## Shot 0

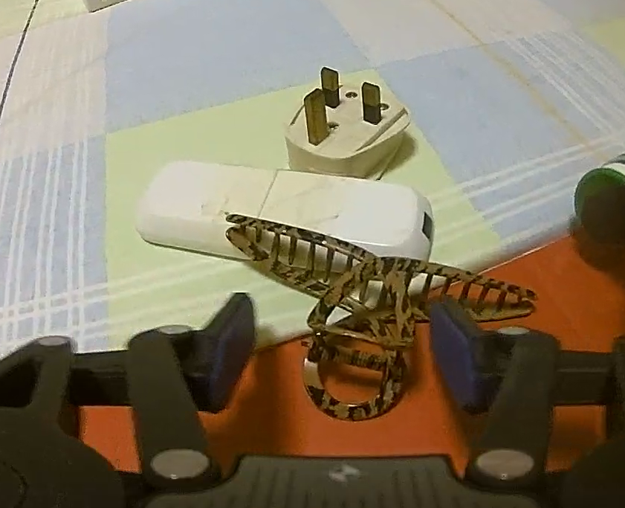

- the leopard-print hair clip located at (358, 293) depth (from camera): 183 mm
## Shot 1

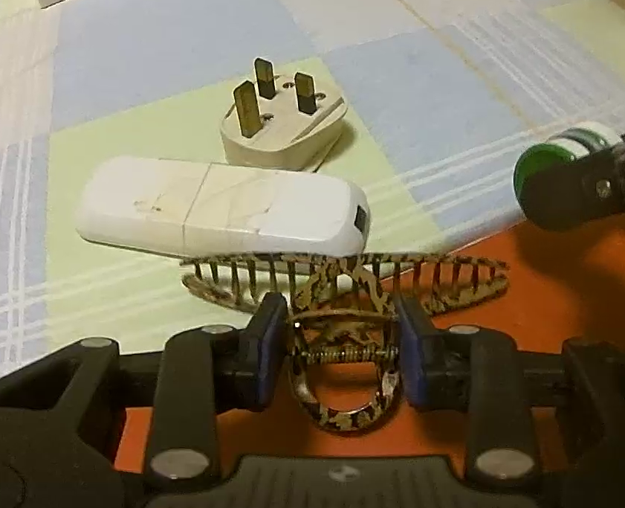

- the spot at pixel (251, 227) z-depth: 191 mm
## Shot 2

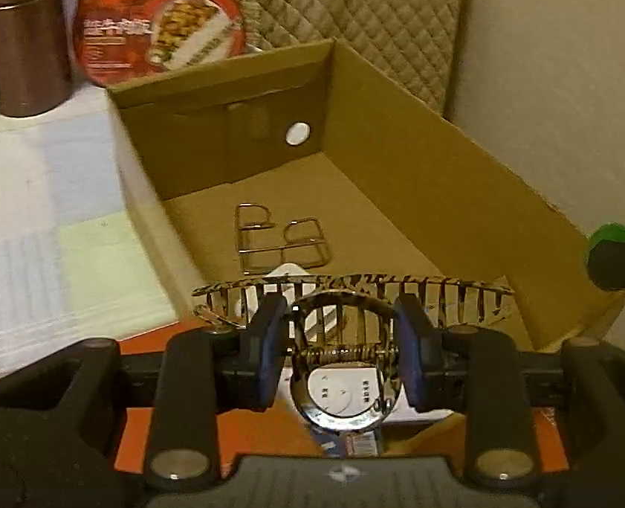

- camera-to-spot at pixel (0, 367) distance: 367 mm
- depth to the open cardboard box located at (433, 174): 436 mm
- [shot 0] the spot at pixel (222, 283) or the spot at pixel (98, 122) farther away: the spot at pixel (98, 122)
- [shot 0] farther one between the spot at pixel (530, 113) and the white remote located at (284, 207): the spot at pixel (530, 113)
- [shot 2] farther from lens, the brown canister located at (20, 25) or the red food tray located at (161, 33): the red food tray
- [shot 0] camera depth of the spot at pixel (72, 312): 201 mm
